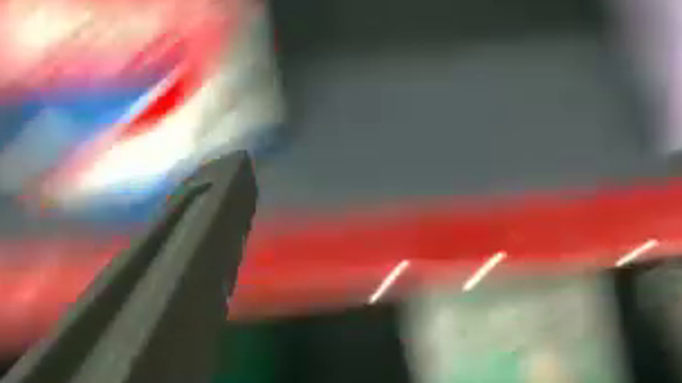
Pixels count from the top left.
The difference in camera distance, point (x=508, y=63) minus point (x=95, y=178), is 7.1 centimeters.
The difference in camera distance, point (x=351, y=19) minus point (x=37, y=290), is 12.4 centimeters.
The difference in camera distance, point (x=3, y=193) minus point (x=5, y=52), is 7.2 centimeters.
The 3D distance between point (x=37, y=290) and point (x=5, y=52) comes to 11.2 centimeters.
Relative to the camera, point (x=37, y=155) sits at a depth of 37.6 centimeters.
Taking depth into account, point (x=37, y=155) and point (x=508, y=63) are 25.9 centimeters apart.
